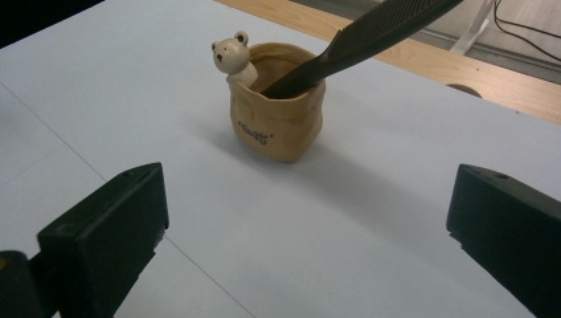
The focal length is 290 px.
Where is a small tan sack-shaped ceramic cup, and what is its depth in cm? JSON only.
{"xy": [277, 123], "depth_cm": 22.1}
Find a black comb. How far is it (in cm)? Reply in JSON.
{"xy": [400, 16], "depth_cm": 14.2}
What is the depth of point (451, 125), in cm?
28.2
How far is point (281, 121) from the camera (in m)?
0.219
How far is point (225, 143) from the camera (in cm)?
28.3
